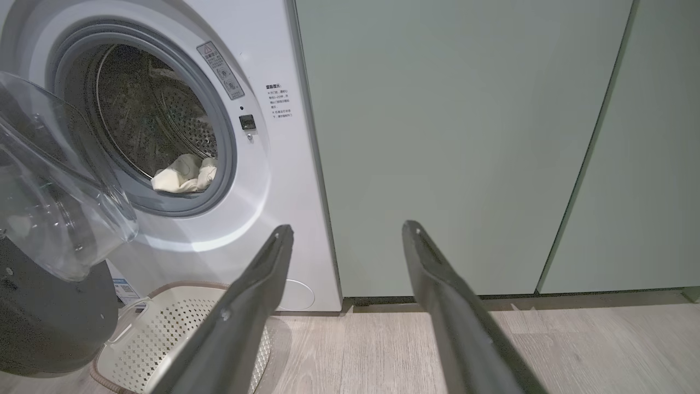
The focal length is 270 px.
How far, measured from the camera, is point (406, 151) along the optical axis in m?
0.426

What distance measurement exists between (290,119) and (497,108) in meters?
0.307

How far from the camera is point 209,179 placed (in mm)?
571

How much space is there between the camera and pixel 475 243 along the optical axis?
51.9cm

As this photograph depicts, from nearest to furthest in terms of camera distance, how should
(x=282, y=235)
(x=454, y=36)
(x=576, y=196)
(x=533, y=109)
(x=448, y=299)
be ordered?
1. (x=448, y=299)
2. (x=282, y=235)
3. (x=454, y=36)
4. (x=533, y=109)
5. (x=576, y=196)

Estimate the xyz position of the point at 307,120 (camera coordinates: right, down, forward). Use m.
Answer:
(-0.063, -0.116, 0.408)

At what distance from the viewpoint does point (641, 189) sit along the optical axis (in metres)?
0.443

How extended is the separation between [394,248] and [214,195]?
36.4 centimetres

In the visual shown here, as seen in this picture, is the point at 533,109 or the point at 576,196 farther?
the point at 576,196

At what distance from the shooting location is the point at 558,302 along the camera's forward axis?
25.96 inches

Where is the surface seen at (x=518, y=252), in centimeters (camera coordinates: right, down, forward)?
(33.8, 11.0, 52.7)

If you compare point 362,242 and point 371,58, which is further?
point 362,242

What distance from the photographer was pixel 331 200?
0.479m

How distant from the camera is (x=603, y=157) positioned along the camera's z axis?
41.8 centimetres

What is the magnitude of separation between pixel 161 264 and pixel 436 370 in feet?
2.116

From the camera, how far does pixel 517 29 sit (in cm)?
33.5

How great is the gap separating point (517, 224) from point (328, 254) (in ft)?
1.196

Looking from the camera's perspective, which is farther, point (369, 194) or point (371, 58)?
point (369, 194)

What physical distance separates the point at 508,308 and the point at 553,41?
597 millimetres

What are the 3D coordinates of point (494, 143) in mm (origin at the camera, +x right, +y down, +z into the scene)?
(227, -84, 414)

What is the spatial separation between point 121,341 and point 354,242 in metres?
0.513

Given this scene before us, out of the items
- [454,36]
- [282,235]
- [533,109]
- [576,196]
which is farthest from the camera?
[576,196]

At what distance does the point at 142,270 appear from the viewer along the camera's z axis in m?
0.620
